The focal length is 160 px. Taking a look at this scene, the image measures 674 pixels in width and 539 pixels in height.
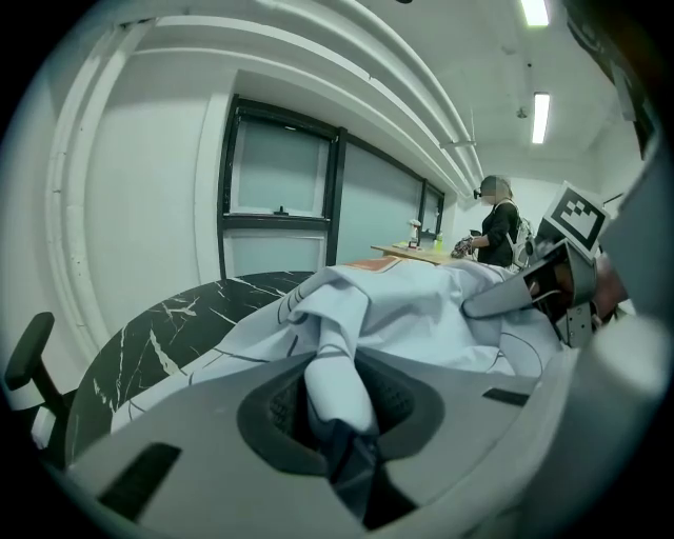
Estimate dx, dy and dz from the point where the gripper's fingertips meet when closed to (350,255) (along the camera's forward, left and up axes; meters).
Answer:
(1.554, -0.149, 0.174)

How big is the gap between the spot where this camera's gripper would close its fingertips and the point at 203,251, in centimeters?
86.8

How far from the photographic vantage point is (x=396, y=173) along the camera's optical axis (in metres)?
1.762

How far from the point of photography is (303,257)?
53.95 inches

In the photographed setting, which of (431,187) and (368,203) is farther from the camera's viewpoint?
(431,187)

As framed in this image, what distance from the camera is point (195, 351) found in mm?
187

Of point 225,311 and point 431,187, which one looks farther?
point 431,187

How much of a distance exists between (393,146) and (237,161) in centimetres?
143.0

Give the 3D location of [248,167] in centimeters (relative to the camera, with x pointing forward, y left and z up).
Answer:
(92.0, 60.3, 68.6)

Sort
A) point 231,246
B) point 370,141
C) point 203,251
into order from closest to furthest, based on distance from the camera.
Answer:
point 203,251 < point 231,246 < point 370,141

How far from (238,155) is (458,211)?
3.718 metres

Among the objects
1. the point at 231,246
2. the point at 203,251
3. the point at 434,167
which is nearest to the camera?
the point at 203,251

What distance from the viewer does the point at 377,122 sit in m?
1.024

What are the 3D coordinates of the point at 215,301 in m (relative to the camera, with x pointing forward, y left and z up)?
(0.337, 0.297, -0.087)

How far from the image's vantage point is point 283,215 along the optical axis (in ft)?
3.753

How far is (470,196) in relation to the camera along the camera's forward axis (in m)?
2.925

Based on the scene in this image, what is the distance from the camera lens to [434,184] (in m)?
2.275

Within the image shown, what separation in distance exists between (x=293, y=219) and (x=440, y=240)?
1625 mm

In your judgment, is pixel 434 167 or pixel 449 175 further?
pixel 449 175

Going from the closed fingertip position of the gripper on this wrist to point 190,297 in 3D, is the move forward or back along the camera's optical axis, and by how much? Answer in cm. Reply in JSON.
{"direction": "forward", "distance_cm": 21.8}

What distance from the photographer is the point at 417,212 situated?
2261mm

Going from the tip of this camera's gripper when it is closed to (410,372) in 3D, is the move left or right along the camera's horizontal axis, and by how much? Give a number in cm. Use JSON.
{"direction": "right", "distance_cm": 2.8}

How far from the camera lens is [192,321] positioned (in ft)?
0.819

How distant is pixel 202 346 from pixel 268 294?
22.6cm

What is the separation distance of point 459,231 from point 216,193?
4176 millimetres

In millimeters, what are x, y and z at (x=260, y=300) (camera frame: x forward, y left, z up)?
(379, 189, -86)

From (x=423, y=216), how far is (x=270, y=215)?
224.5 centimetres
